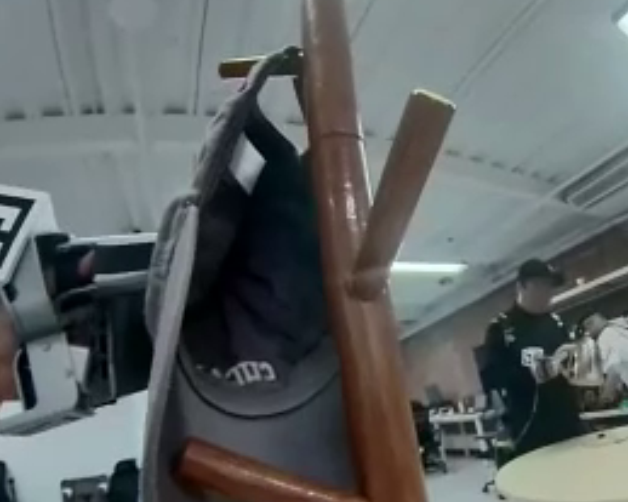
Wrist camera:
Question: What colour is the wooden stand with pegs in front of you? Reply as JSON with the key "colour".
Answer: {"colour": "brown"}

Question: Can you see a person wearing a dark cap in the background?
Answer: Yes, a person in a dark cap is standing in the background.

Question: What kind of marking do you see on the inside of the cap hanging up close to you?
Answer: Pale lettering

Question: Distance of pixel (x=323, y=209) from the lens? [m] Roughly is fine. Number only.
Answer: 0.2

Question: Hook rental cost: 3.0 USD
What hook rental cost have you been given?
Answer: 3.0 USD

